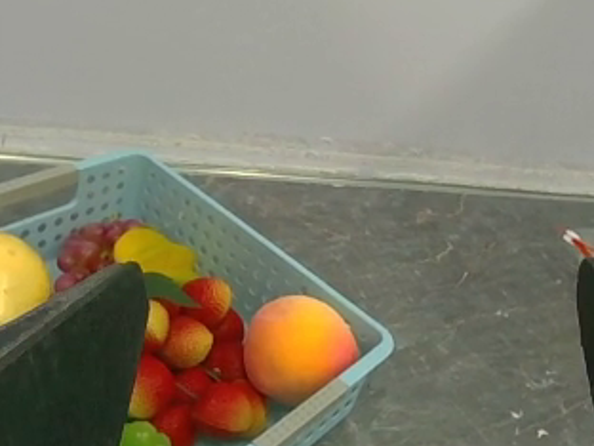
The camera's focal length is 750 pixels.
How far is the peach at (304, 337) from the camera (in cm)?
50.0
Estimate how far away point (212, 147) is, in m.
0.816
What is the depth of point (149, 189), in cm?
64.2
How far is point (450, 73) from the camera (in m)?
0.865
